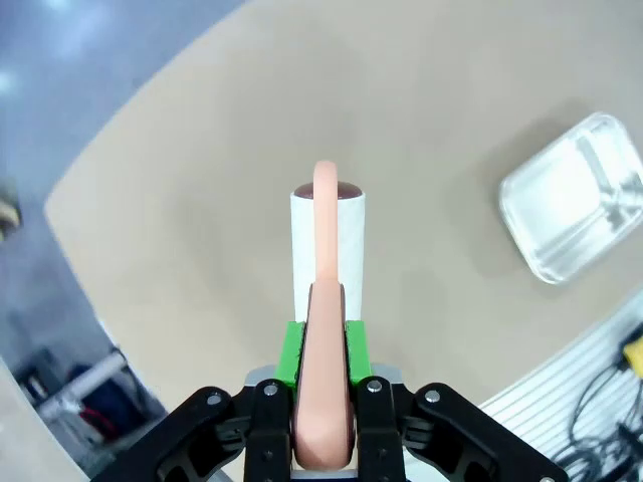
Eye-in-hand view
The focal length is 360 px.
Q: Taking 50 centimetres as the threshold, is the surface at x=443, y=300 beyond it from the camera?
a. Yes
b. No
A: b. No
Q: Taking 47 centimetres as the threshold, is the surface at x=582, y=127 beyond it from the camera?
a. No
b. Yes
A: a. No
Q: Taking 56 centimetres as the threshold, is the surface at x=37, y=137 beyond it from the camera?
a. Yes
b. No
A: a. Yes
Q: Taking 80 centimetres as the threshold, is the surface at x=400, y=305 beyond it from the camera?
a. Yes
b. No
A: b. No
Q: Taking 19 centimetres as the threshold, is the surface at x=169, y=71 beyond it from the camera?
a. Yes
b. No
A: a. Yes
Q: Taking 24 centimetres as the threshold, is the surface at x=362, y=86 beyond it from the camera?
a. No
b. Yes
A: b. Yes
